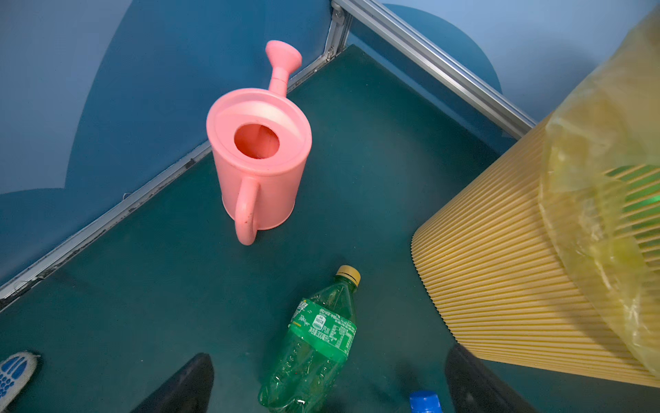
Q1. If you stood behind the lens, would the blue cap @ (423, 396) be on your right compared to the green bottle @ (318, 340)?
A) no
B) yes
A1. B

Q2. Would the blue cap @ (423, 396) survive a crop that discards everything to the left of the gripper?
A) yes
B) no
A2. A

